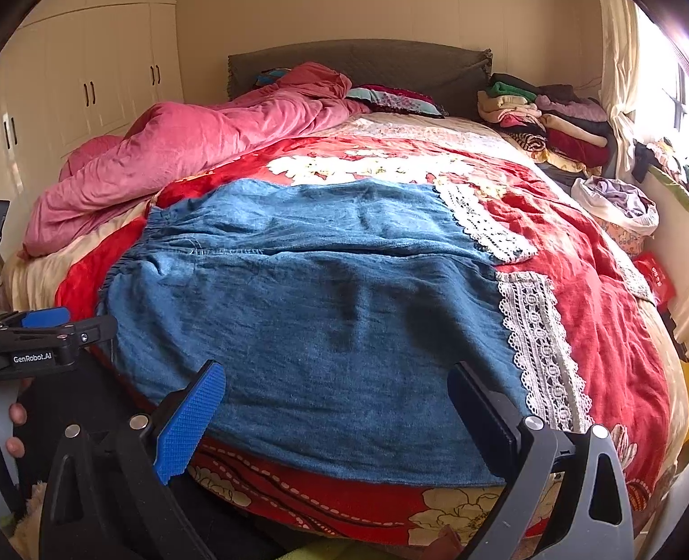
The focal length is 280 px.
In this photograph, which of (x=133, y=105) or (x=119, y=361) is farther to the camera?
(x=133, y=105)

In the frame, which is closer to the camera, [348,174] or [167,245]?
[167,245]

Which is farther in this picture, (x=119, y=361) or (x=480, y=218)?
(x=480, y=218)

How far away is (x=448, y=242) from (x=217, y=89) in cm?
287.5

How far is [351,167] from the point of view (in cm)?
48.4

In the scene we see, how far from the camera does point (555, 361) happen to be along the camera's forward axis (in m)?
0.169

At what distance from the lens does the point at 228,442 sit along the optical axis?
156 mm

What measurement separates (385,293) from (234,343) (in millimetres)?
128

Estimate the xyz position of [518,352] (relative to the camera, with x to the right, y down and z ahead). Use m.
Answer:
(0.139, 0.057, 0.182)

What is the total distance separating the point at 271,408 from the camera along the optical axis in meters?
0.168

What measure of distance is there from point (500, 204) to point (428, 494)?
0.408 metres

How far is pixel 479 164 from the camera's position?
56.4cm

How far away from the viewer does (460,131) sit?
1056 millimetres

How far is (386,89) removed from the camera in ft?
4.804

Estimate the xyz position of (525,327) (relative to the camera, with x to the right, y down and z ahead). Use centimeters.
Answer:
(15.9, 4.0, 20.1)

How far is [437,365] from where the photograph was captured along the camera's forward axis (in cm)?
18.0

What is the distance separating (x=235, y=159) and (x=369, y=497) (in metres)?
0.747
